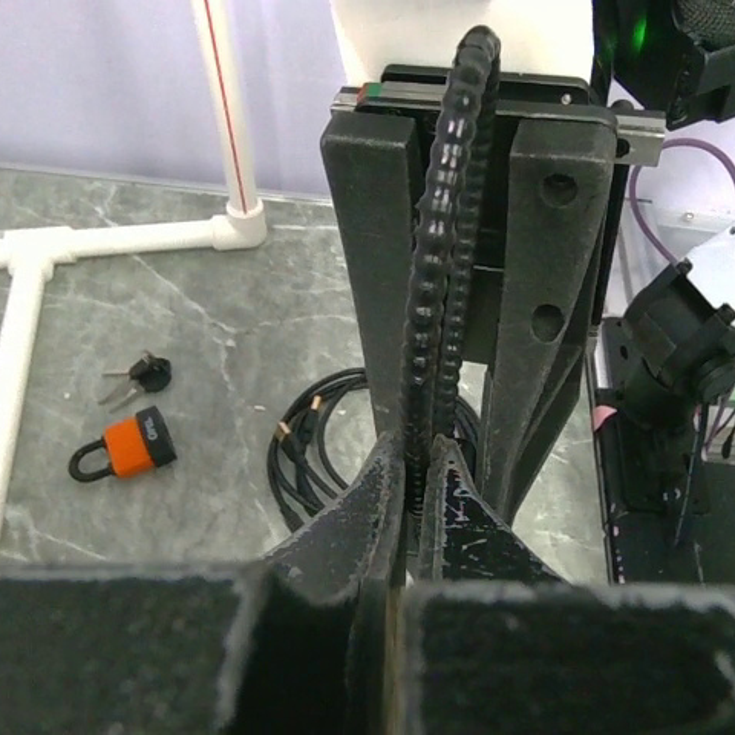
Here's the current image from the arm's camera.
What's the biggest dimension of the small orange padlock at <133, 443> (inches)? 3.1
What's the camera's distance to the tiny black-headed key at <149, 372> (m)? 0.538
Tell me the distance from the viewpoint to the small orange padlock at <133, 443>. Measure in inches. 19.3
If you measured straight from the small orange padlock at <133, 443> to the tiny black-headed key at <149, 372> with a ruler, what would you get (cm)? 7.2
